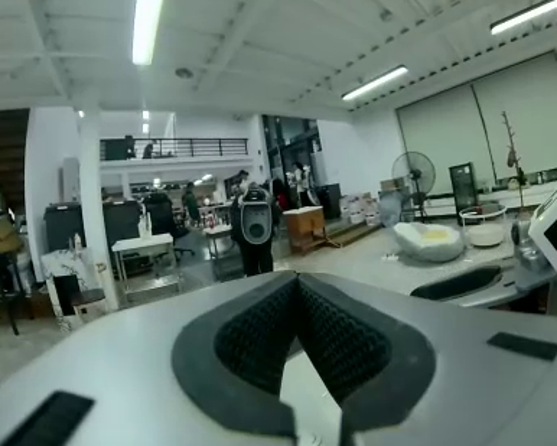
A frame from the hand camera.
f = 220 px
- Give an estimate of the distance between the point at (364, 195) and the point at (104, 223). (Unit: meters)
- roughly 4.70 m
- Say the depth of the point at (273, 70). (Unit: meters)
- roughly 2.55 m
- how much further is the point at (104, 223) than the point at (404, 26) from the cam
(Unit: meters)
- roughly 0.90 m
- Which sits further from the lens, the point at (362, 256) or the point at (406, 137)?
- the point at (406, 137)
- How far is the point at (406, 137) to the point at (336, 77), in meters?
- roughly 2.29 m
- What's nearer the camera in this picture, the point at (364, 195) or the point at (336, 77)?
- the point at (336, 77)
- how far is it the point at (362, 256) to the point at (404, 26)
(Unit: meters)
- roughly 3.11 m
